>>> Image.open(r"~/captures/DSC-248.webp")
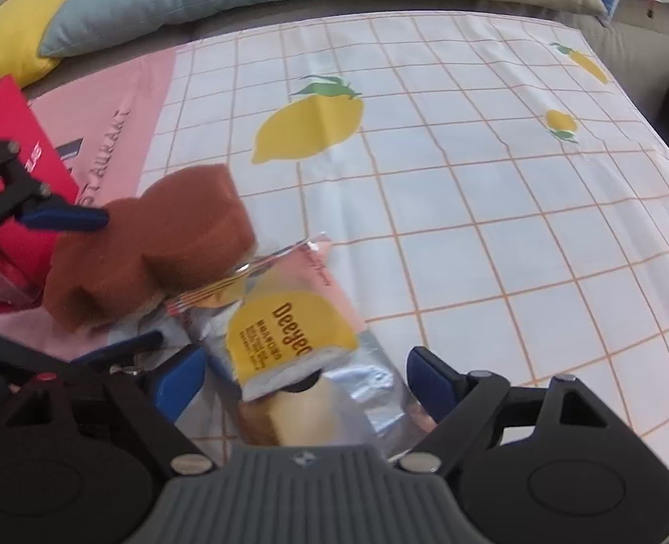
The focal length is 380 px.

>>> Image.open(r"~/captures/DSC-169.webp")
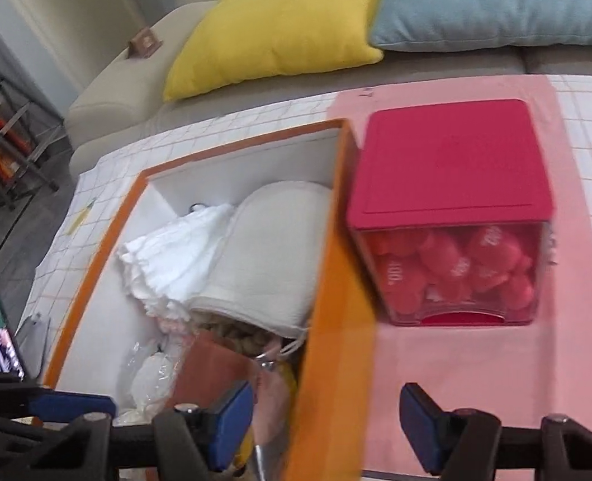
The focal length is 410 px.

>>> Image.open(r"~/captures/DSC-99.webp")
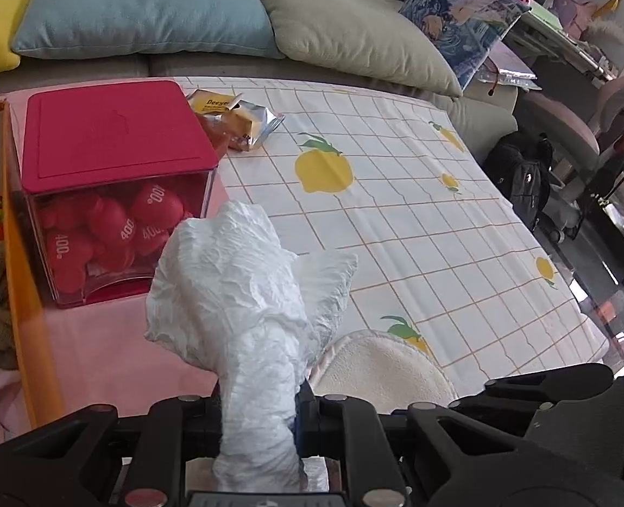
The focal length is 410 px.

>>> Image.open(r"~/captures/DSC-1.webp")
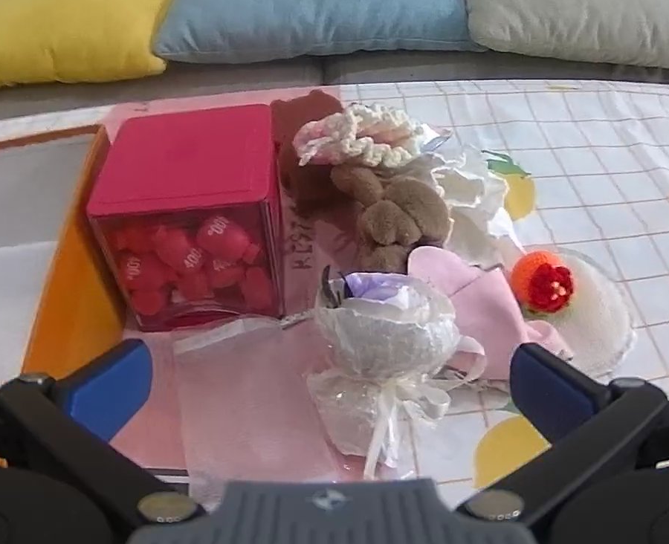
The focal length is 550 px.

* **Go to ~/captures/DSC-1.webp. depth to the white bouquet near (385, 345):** 29.0 centimetres
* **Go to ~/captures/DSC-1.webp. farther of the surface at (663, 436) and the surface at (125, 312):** The surface at (125, 312)
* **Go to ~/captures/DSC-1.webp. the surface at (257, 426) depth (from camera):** 35.2 centimetres
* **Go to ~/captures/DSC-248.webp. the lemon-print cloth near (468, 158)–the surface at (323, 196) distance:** 10.4 centimetres
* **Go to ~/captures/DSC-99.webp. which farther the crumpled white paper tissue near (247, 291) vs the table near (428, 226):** The table
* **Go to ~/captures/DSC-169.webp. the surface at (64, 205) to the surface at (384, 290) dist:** 198.4 centimetres
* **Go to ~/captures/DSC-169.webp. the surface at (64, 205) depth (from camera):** 184.4 centimetres
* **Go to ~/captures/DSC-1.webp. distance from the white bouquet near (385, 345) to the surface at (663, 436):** 21.4 centimetres
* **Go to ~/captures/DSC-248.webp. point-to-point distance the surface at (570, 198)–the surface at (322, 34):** 29.6 centimetres
